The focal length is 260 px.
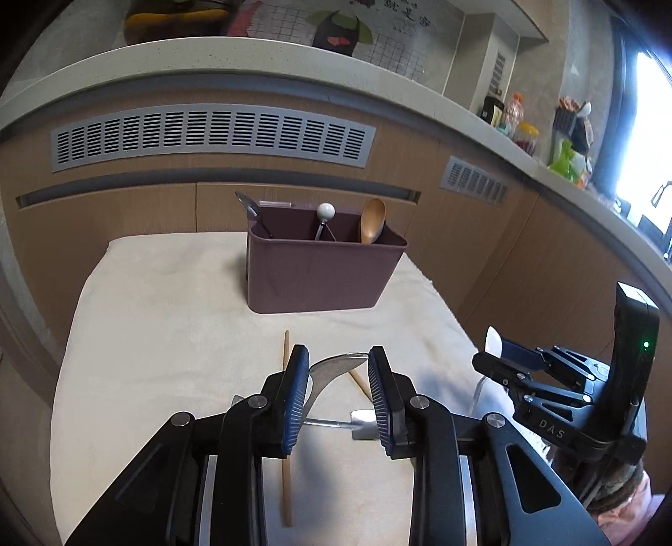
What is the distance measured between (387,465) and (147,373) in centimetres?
24.5

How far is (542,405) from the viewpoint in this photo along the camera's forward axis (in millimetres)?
115

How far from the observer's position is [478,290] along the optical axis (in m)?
0.83

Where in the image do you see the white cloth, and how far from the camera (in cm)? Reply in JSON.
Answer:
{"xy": [167, 336], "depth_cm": 23.5}

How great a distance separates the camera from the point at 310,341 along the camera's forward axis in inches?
11.35

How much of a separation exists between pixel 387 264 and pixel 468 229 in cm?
46.8

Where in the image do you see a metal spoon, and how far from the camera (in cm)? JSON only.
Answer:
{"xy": [336, 370], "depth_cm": 13.1}

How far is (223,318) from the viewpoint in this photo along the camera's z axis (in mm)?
277

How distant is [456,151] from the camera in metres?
0.47

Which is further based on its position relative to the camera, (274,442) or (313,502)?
(313,502)

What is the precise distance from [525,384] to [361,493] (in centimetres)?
15.7

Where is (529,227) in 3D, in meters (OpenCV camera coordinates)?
(0.593, -0.173, 0.620)

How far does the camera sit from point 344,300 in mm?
329

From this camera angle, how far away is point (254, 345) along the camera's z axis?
0.26 metres

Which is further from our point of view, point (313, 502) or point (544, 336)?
point (544, 336)

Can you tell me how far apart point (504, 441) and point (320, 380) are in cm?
9.9

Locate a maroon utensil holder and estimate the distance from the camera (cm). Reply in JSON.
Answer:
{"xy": [321, 273], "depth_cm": 28.5}

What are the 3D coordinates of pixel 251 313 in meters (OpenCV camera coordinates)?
(-0.102, 0.035, 0.296)

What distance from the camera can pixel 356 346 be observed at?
29.9cm

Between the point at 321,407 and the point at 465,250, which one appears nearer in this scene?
the point at 321,407
